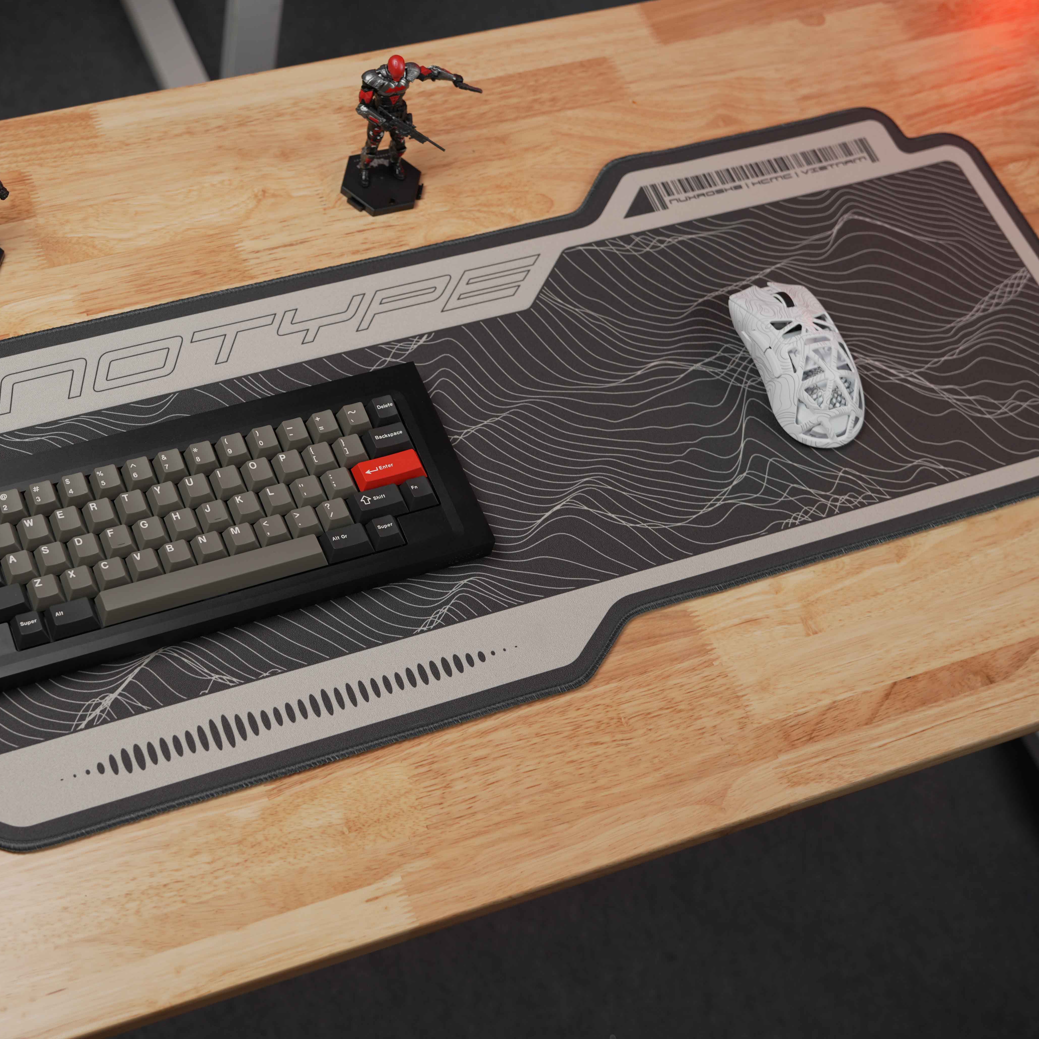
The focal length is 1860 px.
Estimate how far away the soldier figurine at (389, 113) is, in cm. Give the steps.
Edge pixels: (436, 65), (354, 205)
Actual size ≈ 10.6 cm
Size in pixels = √((436 - 354)² + (205 - 65)²) = 162 px
Depth = focal length × actual size / size in pixels = 1860 × 10.6 / 162 = 121.7 cm
